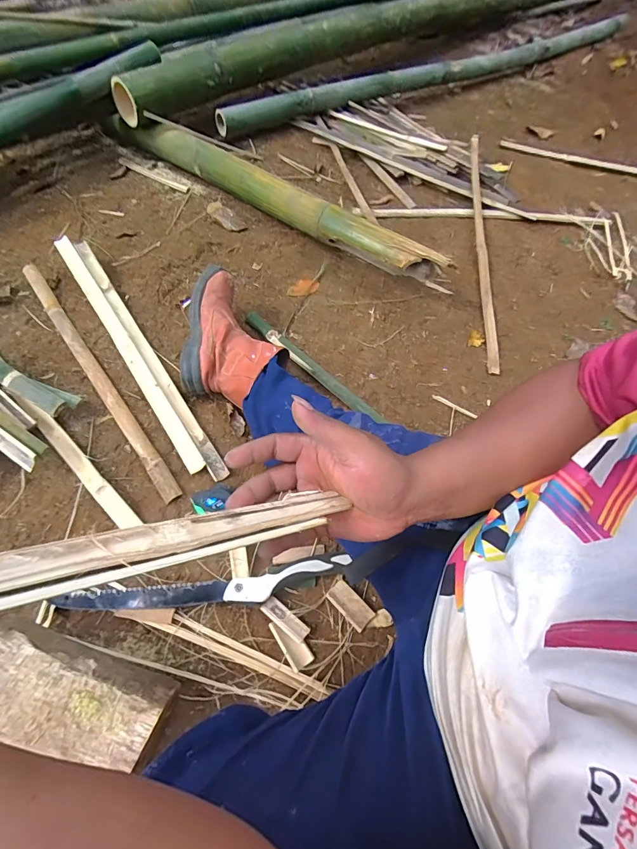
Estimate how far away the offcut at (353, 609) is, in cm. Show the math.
Opposite edges: (331, 585), (368, 624)
Real size ≈ 9.5 cm
Apparent size = sqrt((368 - 331)^2 + (624 - 585)^2) = 54 px
Focal length ≈ 380 px
Depth = focal length * real size / apparent size = 380 * 9.5 / 54 = 66.9 cm
